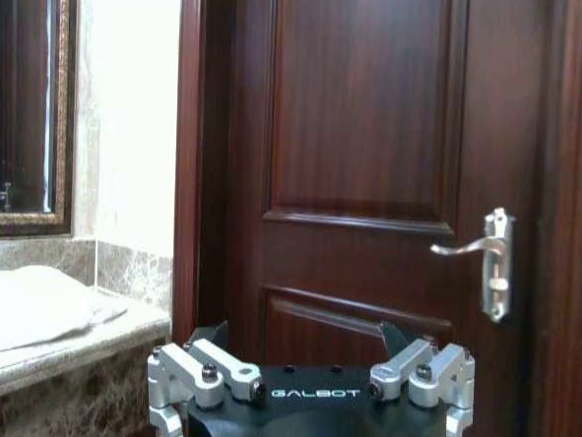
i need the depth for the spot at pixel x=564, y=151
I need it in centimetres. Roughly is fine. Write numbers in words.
forty-five centimetres
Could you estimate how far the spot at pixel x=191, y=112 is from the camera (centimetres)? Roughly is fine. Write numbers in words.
eighty centimetres
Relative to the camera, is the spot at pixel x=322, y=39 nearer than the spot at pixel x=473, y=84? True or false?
false
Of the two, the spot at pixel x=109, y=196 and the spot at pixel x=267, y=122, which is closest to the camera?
the spot at pixel x=267, y=122
